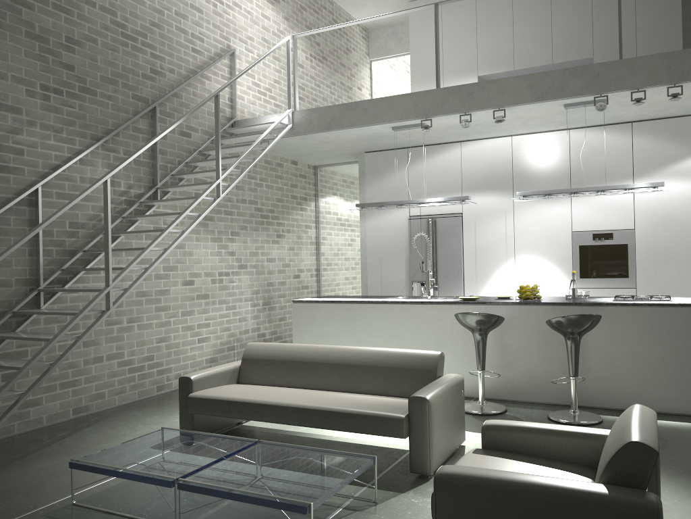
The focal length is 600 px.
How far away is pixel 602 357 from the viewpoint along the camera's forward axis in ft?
18.0

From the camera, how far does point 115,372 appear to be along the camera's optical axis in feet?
19.8

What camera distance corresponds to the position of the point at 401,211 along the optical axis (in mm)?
8413

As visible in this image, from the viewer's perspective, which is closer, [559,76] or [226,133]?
[559,76]

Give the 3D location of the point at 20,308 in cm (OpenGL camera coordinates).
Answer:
(-280, -42, -516)

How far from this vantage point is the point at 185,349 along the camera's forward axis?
697 centimetres

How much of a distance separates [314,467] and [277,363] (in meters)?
1.78

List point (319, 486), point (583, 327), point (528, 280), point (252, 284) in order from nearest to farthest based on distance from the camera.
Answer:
point (319, 486), point (583, 327), point (528, 280), point (252, 284)

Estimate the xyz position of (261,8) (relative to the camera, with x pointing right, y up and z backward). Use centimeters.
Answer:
(-120, 357, -853)

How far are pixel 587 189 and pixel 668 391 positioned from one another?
2.11 m

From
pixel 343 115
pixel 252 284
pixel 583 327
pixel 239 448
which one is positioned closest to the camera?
pixel 239 448

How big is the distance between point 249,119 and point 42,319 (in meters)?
3.67

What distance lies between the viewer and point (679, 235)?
6874 millimetres

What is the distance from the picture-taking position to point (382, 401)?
4.26 m

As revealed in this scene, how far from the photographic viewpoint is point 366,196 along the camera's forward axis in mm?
8658

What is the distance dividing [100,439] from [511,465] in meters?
3.50

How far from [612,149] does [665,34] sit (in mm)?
2974

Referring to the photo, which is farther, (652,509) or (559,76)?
(559,76)

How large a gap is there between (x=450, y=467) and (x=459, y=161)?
19.9 feet

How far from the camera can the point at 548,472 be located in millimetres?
2777

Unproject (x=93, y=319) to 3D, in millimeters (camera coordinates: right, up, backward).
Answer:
(-2455, -582, -5829)

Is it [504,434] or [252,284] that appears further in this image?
[252,284]

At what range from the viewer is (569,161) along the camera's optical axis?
740 centimetres
